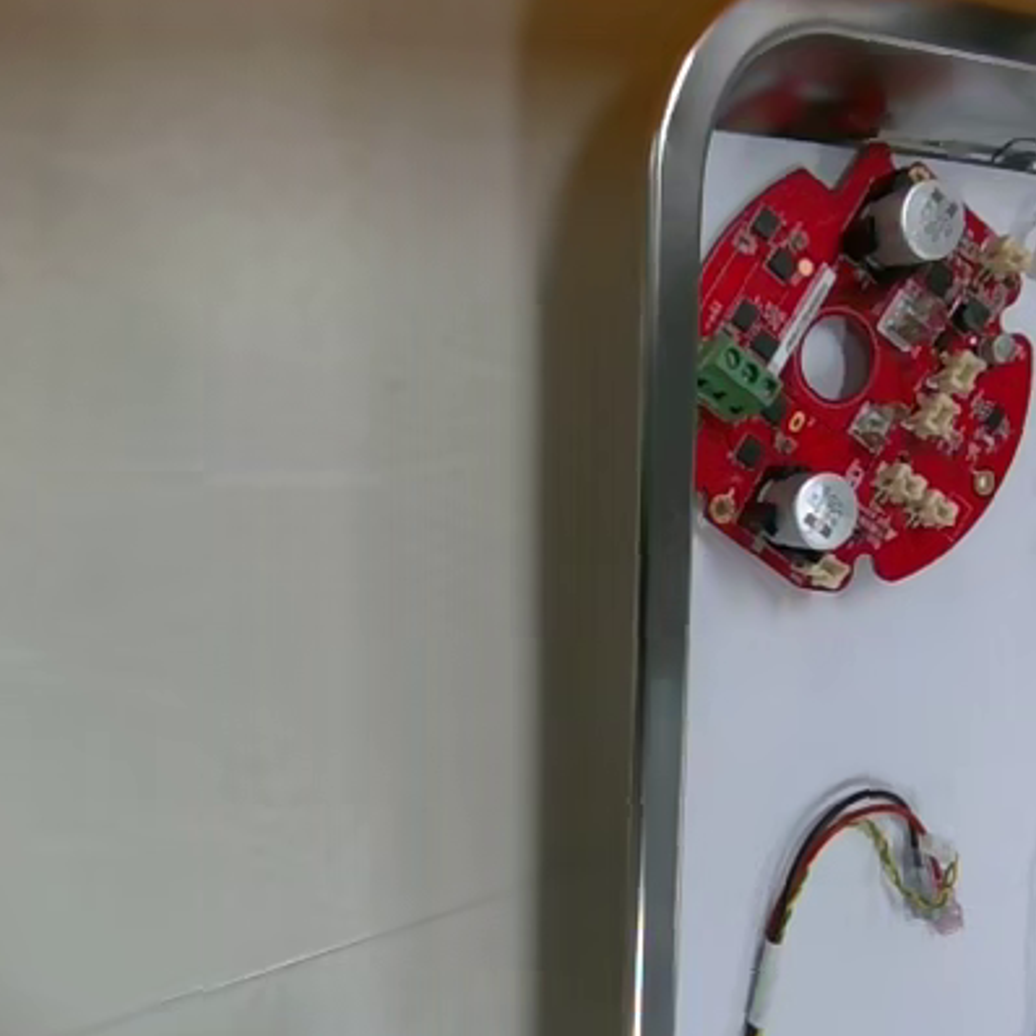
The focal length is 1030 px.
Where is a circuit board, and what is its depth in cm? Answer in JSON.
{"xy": [943, 404], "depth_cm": 22.3}
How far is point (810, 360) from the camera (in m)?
0.23
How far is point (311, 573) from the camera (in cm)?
18.6
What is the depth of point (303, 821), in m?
0.20
